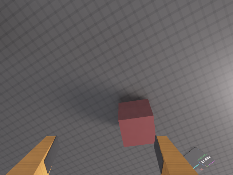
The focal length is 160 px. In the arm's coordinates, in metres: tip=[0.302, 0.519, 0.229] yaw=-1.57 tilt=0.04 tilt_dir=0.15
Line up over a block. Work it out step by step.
Block: at (136, 123)
Where the gripper would land: (113, 77)
Offset right in the picture ≈ 0.031 m
Offset up in the picture ≈ -0.047 m
Picture right, in the arm's axes = (cos(yaw), sin(yaw)) = (cos(-1.57), sin(-1.57)) = (0.001, -1.000)
Picture up, in the arm's axes = (-sin(yaw), cos(yaw)) = (1.000, 0.001)
Move = offset right * picture right + offset up * picture up = 0.031 * (0.001, -1.000) + (-0.047) * (1.000, 0.001) = (-0.047, -0.031) m
New position = tip + move = (0.302, 0.519) + (-0.047, -0.031) = (0.255, 0.488) m
Distance to move = sqrt((-0.047)^2 + (-0.031)^2) = 0.056 m
Lined up before the move (within 0.02 m)? 0.056 >= 0.02, so no
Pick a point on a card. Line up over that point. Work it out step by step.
Card: at (198, 159)
Where the gripper would land: (113, 77)
Offset right in the picture ≈ 0.152 m
Offset up in the picture ≈ -0.164 m
Picture right, in the arm's axes = (cos(yaw), sin(yaw)) = (cos(-1.57), sin(-1.57)) = (0.001, -1.000)
Picture up, in the arm's axes = (-sin(yaw), cos(yaw)) = (1.000, 0.001)
Move = offset right * picture right + offset up * picture up = 0.152 * (0.001, -1.000) + (-0.164) * (1.000, 0.001) = (-0.164, -0.152) m
New position = tip + move = (0.302, 0.519) + (-0.164, -0.152) = (0.138, 0.367) m
Distance to move = sqrt((-0.164)^2 + (-0.152)^2) = 0.224 m
Lined up before the move (within 0.02 m)? 0.224 >= 0.02, so no
